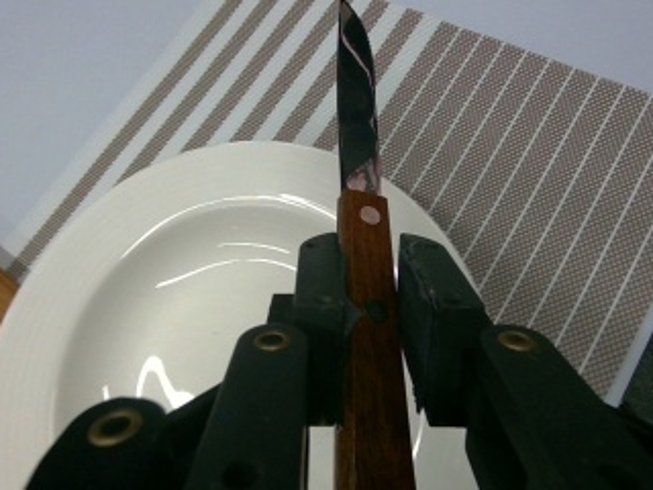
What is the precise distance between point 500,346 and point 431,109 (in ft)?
0.621

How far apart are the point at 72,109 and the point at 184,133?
8.6 centimetres

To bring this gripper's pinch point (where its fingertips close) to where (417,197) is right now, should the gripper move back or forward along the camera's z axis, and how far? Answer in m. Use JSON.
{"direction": "forward", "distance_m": 0.106}

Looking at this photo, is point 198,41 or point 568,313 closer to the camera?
point 568,313

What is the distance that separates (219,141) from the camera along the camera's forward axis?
0.251 m

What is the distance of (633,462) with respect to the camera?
4.8cm

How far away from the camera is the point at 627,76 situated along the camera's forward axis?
0.720ft

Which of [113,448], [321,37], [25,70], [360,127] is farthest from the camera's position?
[25,70]

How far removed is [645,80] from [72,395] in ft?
1.013

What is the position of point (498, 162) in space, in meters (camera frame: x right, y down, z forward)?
(0.085, -0.041, 0.217)

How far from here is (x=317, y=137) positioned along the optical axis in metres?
0.240

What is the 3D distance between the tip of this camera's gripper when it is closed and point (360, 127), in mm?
41

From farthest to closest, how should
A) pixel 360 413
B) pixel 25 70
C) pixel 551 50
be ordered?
pixel 25 70 → pixel 551 50 → pixel 360 413

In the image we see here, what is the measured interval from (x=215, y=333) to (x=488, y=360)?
16.2cm

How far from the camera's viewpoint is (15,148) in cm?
28.1

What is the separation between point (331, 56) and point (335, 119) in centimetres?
4.4

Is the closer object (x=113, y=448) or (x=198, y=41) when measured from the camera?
(x=113, y=448)

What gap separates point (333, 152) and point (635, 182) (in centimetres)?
14.4

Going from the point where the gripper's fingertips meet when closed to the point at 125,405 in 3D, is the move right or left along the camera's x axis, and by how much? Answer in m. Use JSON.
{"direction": "left", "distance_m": 0.037}

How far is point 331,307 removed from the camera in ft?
0.237

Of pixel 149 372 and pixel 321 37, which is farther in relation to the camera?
pixel 321 37

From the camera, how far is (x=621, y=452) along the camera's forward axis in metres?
0.049

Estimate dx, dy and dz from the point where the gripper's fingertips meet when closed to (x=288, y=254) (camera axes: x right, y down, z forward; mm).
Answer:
(-27, -2, 94)

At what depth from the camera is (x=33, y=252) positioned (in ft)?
0.821

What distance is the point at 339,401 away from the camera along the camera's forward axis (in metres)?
0.075

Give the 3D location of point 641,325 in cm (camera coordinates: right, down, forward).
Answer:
(13.2, 3.4, 18.4)

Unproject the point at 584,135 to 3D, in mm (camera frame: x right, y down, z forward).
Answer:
(126, -53, 214)
